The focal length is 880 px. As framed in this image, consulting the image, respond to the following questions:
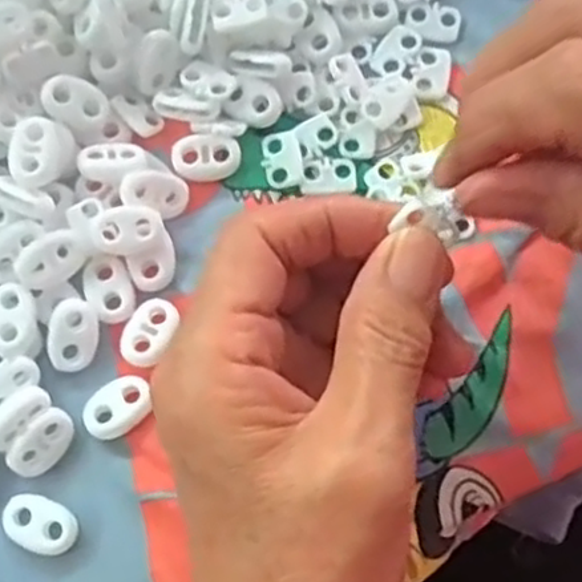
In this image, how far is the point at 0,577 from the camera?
256 millimetres

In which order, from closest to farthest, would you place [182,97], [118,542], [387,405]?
[387,405] → [118,542] → [182,97]

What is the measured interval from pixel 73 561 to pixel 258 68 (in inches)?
6.54

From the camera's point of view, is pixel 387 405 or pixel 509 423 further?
pixel 509 423

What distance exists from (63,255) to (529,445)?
15.6 centimetres

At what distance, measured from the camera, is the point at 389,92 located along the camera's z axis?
0.969 feet

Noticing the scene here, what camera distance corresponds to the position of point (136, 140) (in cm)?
29.1

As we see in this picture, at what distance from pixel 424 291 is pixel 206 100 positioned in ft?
0.358

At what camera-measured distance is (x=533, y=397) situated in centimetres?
27.2

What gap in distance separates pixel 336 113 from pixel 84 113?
83 millimetres

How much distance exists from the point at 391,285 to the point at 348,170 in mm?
81

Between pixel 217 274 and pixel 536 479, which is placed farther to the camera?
pixel 536 479

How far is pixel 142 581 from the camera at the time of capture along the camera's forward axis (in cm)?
25.8

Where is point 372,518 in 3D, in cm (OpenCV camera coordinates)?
(1.8, 5.1, 19.7)

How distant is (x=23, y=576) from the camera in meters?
0.257

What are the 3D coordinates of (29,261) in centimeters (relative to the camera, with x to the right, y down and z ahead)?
(-8.1, -0.9, 26.9)

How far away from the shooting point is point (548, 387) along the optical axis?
0.895 ft

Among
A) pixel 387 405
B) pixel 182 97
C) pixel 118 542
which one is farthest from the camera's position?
pixel 182 97

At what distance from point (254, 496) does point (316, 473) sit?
1.6 centimetres

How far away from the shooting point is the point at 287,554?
19.9 centimetres

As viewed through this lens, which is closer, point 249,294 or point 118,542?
point 249,294

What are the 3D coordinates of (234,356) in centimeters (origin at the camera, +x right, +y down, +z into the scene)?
(-1.4, 1.6, 20.8)

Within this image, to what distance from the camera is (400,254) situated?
0.223 meters
